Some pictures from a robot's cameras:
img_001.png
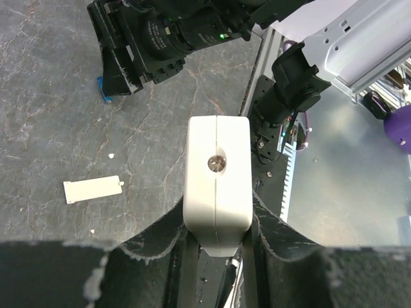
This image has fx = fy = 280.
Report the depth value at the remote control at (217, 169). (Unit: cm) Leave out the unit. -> 8.1
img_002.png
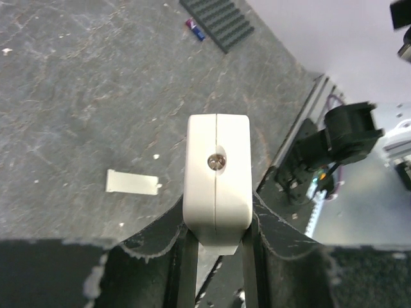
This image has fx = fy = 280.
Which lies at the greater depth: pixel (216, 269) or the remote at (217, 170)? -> pixel (216, 269)
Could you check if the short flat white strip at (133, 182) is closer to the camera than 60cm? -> yes
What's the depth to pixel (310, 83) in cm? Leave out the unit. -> 66.1
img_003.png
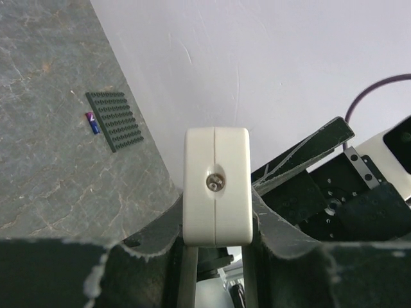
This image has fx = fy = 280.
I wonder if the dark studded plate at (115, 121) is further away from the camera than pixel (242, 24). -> no
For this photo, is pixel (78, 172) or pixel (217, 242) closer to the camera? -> pixel (217, 242)
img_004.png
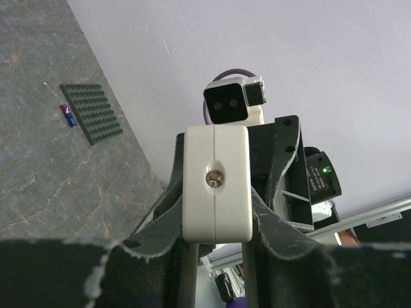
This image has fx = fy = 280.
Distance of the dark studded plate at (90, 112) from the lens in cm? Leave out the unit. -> 59.2
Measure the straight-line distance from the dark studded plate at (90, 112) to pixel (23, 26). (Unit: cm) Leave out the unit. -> 18.5
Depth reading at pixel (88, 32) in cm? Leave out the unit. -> 73.2
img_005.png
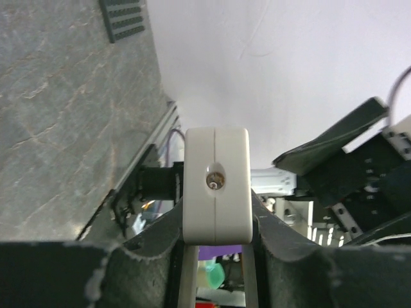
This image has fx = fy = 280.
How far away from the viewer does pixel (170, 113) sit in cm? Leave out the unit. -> 72.7
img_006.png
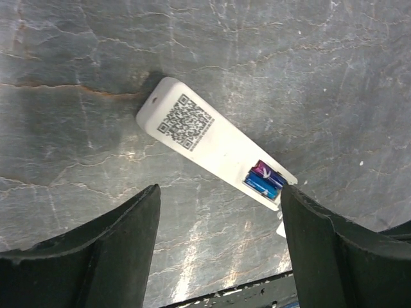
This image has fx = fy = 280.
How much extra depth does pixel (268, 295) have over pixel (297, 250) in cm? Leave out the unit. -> 22.1
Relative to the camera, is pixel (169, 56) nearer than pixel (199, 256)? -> yes
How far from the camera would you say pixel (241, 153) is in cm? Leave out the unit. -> 19.5
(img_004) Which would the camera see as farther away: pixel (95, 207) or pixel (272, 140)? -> pixel (95, 207)
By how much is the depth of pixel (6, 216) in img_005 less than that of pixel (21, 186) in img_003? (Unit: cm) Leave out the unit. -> 10.1
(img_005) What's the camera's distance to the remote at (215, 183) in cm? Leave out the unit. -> 8.4
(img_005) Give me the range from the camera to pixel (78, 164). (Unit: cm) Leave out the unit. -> 36.4
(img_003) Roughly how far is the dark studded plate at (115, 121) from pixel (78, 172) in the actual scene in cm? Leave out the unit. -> 17.1
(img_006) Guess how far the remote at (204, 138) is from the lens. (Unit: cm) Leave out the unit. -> 17.5
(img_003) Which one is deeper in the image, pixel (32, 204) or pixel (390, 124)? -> pixel (390, 124)
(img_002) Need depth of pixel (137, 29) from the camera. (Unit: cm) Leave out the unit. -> 43.4
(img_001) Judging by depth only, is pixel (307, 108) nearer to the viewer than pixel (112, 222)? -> no
